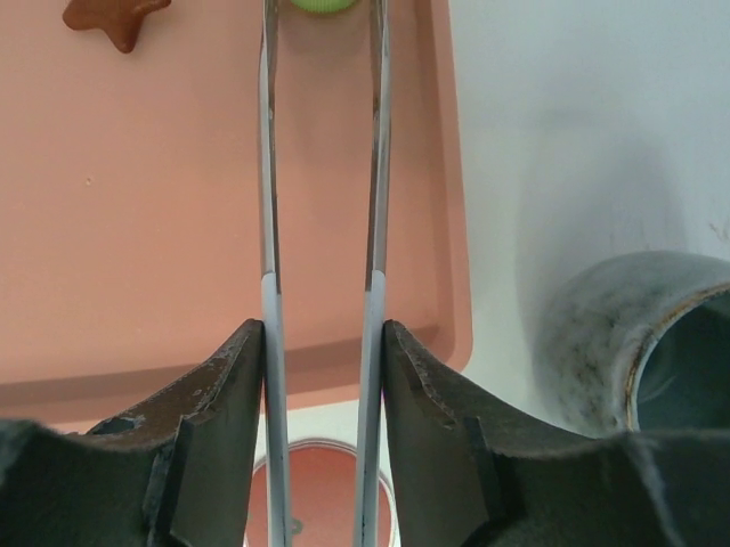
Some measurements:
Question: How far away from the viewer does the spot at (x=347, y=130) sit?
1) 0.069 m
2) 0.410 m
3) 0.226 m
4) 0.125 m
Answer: 3) 0.226 m

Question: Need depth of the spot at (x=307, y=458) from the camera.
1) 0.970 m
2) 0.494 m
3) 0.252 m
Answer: 3) 0.252 m

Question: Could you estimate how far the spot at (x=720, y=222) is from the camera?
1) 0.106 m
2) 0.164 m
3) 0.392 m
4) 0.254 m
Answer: 4) 0.254 m

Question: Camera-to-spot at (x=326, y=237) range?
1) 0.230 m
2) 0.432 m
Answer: 1) 0.230 m

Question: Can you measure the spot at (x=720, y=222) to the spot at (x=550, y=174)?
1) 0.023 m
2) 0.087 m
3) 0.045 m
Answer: 2) 0.087 m

